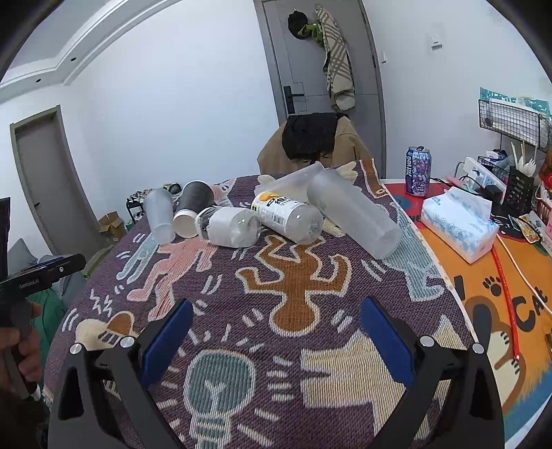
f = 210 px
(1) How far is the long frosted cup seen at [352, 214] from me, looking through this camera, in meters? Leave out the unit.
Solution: 0.304
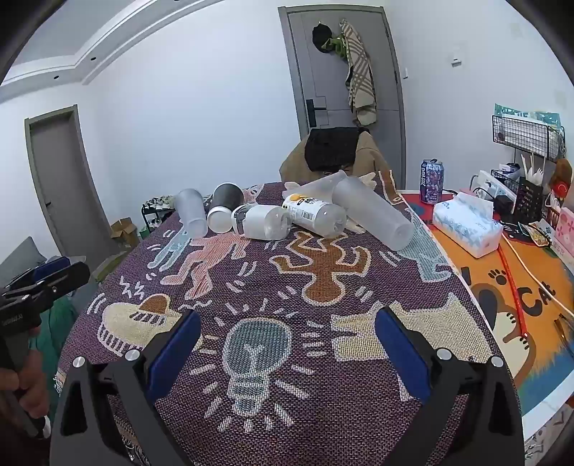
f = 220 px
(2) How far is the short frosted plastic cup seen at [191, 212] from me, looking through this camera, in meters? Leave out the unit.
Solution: 0.490
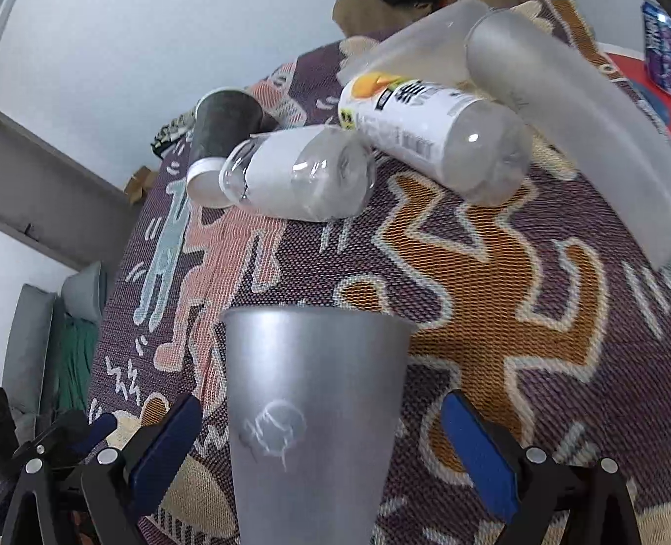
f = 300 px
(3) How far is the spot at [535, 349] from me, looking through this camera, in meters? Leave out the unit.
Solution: 0.124
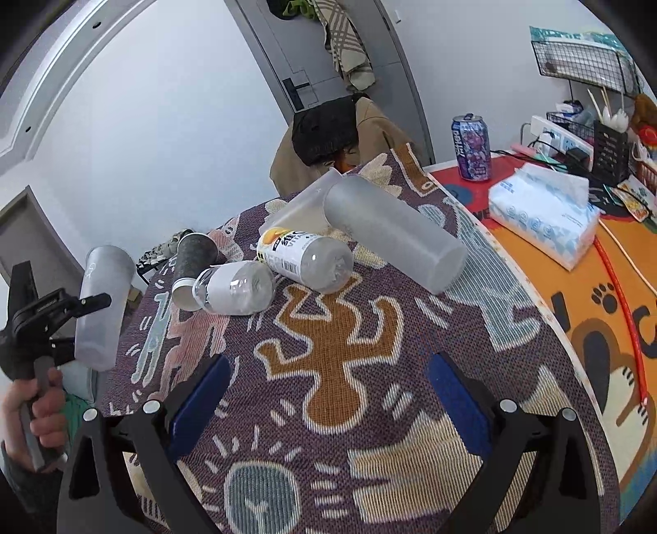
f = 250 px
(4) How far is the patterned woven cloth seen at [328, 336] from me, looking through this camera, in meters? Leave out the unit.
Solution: 0.252
